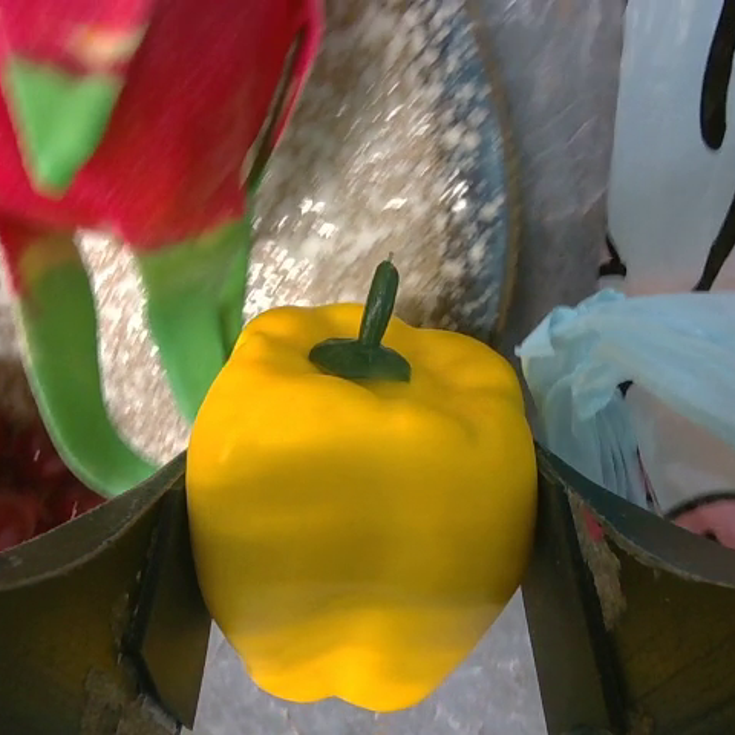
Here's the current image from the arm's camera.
### Looking at the yellow pepper @ x=362, y=506, how wide is it?
Options: 7.0 centimetres | 15.2 centimetres
7.0 centimetres

### Compare the depth of the plate @ x=420, y=184 and the dragon fruit @ x=150, y=107; which is closer to the camera?
Options: the plate | the dragon fruit
the dragon fruit

